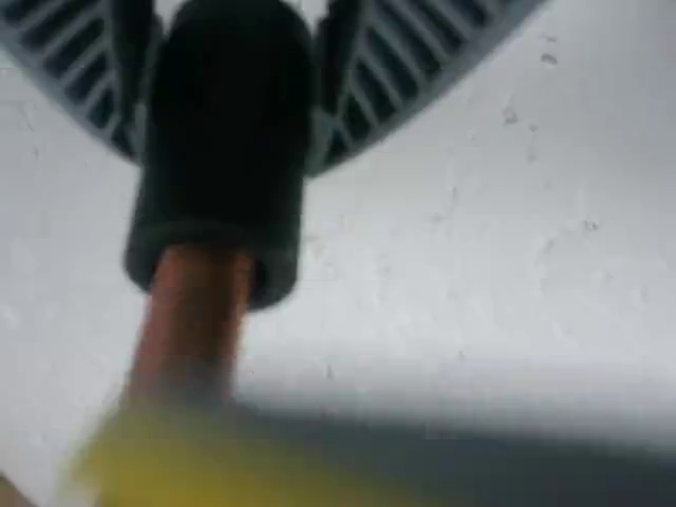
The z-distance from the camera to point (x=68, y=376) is 241 millimeters.
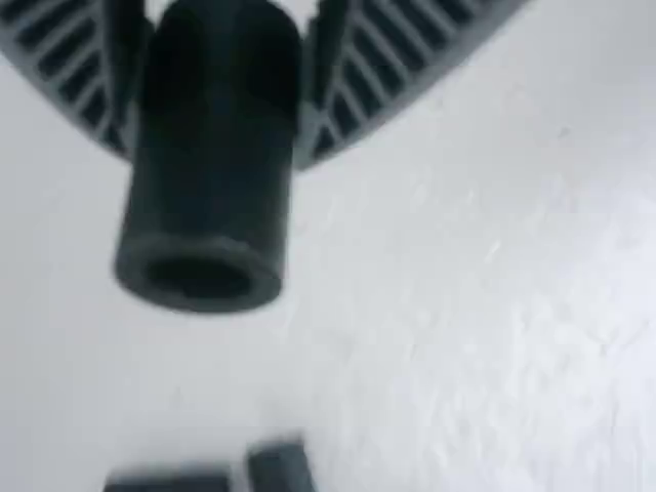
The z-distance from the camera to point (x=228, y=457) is 290 millimeters.
